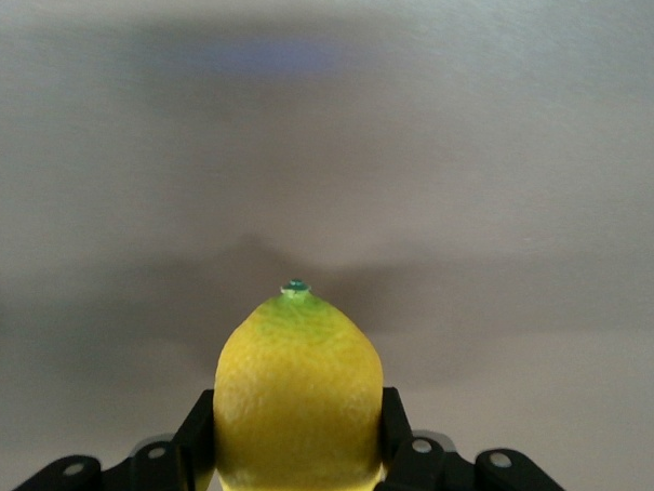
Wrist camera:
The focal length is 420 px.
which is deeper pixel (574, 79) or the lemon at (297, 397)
pixel (574, 79)

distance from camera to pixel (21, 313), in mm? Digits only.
223

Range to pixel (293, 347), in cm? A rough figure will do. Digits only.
14

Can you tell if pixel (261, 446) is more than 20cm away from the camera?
no

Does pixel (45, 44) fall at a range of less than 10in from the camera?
yes

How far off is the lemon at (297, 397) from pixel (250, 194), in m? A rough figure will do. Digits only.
0.09

